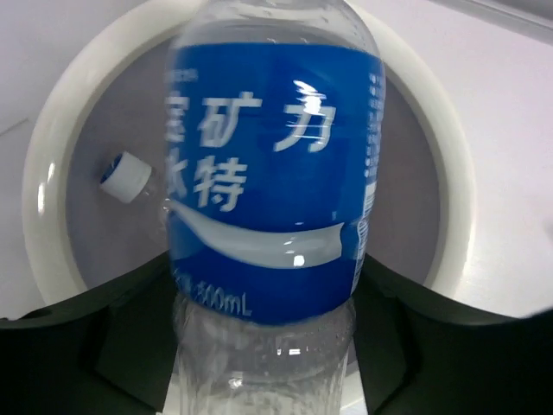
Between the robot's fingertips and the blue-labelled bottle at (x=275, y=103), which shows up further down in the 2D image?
The robot's fingertips

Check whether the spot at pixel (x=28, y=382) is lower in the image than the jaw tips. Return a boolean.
True

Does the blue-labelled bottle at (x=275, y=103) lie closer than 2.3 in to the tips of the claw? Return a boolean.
False

